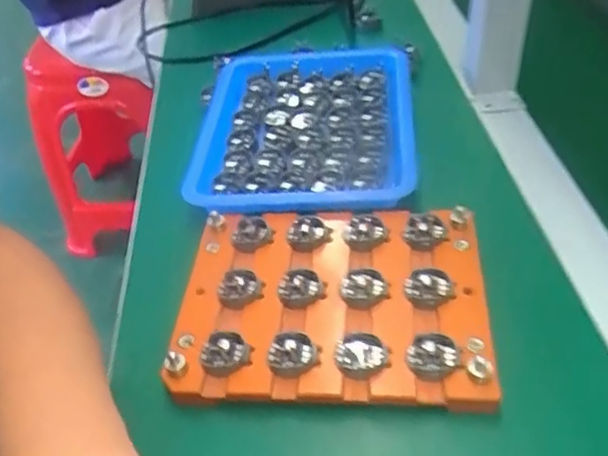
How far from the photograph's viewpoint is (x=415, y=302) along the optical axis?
37.3cm

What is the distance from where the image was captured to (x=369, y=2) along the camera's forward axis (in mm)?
809

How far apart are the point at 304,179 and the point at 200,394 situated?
0.630 ft

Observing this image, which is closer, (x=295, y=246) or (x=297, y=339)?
(x=297, y=339)

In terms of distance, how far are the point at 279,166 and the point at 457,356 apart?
221mm

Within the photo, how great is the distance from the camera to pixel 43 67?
132.2 cm

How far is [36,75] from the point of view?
4.174 ft

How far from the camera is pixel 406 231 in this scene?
415 mm

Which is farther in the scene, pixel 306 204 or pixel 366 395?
pixel 306 204

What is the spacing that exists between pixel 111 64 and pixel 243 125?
0.713 m

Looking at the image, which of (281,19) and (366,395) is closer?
(366,395)

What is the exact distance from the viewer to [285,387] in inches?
13.54

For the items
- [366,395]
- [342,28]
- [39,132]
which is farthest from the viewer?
[39,132]

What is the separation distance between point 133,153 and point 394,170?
4.202 feet

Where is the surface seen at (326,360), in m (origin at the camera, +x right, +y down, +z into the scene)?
(0.013, 0.075, 0.349)

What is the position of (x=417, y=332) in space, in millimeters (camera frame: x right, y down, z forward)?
(66, 61, 354)

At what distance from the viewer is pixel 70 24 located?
1.156 metres

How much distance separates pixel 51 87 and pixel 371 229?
1149mm

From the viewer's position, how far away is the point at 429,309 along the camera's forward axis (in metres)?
0.368

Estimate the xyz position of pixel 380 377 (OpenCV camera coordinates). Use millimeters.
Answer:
(42, 82, 336)

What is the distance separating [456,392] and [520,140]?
0.861 ft

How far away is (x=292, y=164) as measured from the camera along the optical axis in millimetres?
490

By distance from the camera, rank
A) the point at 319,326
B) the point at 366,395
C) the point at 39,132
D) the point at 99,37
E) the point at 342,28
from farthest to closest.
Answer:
the point at 39,132, the point at 99,37, the point at 342,28, the point at 319,326, the point at 366,395
